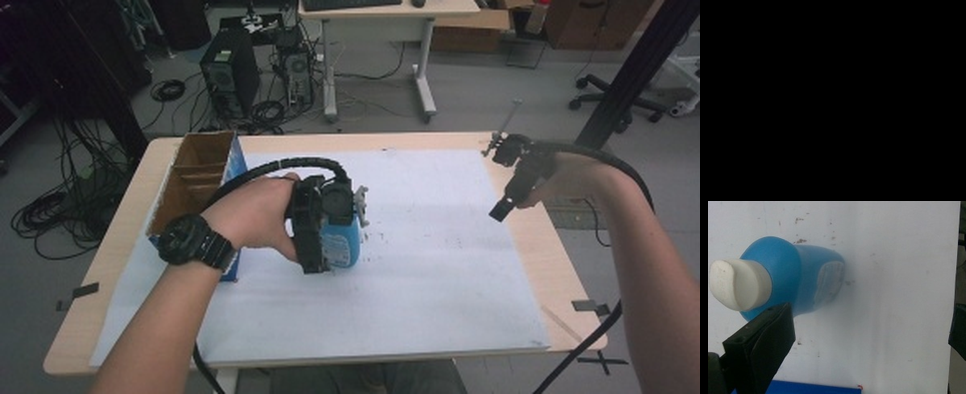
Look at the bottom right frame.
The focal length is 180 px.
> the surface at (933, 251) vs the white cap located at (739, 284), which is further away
surface at (933, 251)
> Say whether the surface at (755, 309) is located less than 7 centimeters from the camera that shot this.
No.
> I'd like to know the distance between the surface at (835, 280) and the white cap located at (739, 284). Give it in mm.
147
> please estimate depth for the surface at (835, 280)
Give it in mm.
240
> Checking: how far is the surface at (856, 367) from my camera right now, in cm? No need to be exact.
31
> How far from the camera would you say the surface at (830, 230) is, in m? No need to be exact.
0.28
